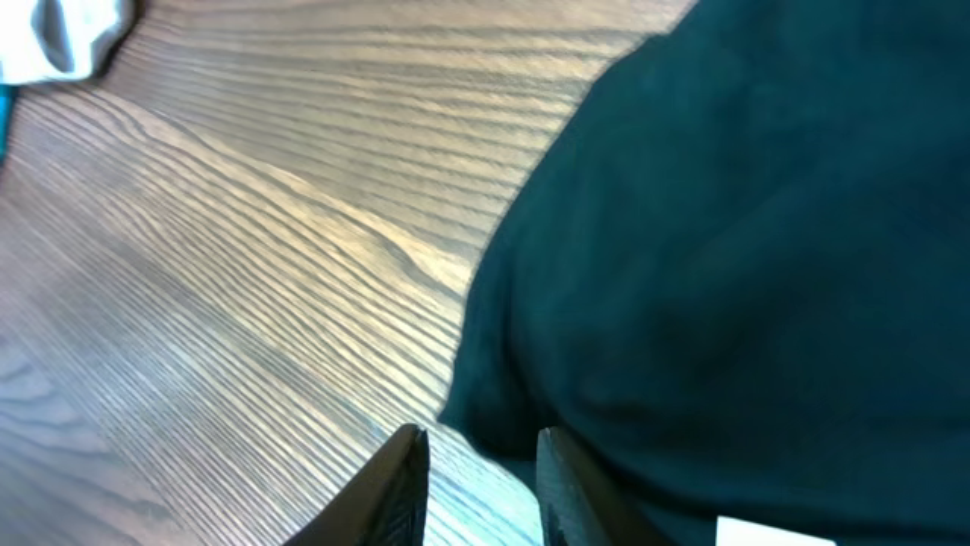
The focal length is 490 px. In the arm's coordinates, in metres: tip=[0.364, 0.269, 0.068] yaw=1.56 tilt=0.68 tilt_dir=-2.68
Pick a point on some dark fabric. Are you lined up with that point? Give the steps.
Dark fabric: pixel (719, 311)
Going straight down, the gripper lands at: (556, 412)
Error right in the image: about 0.050 m
Error up in the image: about 0.032 m
Image right, in the arm's axes = (cos(yaw), sin(yaw)) = (cos(1.56), sin(1.56)) = (0.011, 1.000)
Image up, in the arm's axes = (-sin(yaw), cos(yaw)) = (-1.000, 0.011)
Move = error right * image right + error up * image up = 0.050 * (0.011, 1.000) + 0.032 * (-1.000, 0.011) = (-0.031, 0.050) m
New position = tip + move = (0.364, 0.269) + (-0.031, 0.050) = (0.333, 0.319) m
Length of the move = sqrt((-0.031)^2 + 0.050^2) = 0.059 m
Lined up (within 0.02 m)? 0.059 >= 0.02, so no
